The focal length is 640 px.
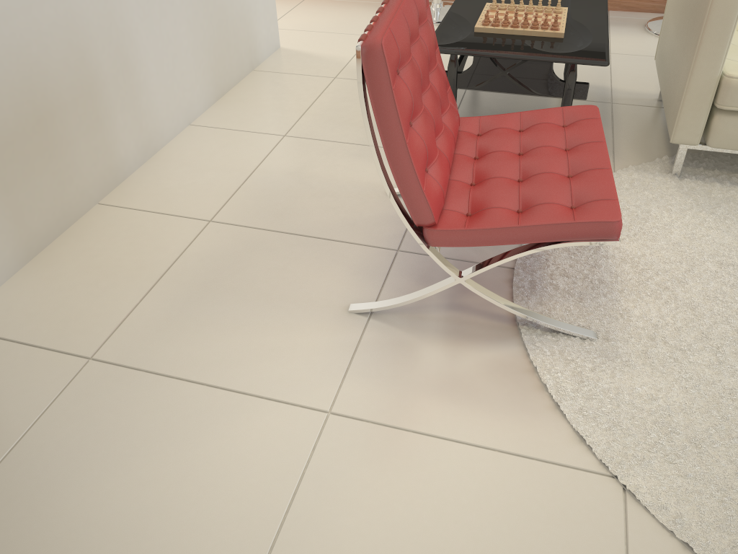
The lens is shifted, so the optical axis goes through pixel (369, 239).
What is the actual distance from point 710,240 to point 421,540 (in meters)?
1.45

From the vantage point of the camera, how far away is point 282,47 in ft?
12.5

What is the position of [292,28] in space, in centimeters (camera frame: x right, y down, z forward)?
(-49, -135, 408)

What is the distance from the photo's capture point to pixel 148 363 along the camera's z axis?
1.74m

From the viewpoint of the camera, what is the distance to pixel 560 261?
2056 mm

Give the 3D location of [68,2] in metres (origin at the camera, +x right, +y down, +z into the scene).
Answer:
(-1.00, -0.79, 2.13)

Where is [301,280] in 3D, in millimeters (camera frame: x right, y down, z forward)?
(-213, 132, 2016)

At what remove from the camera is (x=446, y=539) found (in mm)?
1322

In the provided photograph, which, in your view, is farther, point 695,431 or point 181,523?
point 695,431

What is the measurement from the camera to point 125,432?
5.11 ft

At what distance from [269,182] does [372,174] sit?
41 centimetres

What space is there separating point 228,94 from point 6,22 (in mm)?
1384

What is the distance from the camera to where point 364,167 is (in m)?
2.60

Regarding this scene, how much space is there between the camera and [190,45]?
9.42ft

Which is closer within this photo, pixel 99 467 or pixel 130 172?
pixel 99 467

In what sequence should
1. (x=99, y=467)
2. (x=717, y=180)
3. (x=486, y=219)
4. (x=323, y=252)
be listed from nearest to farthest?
(x=99, y=467), (x=486, y=219), (x=323, y=252), (x=717, y=180)

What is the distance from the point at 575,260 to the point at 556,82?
80 centimetres

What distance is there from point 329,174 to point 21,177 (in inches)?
42.7

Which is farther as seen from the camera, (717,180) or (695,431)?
(717,180)

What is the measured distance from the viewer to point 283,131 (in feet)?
9.45

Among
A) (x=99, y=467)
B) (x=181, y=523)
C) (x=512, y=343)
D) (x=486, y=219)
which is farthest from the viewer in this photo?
(x=512, y=343)

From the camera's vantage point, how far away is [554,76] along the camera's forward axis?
8.10 feet

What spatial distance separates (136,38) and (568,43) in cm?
169
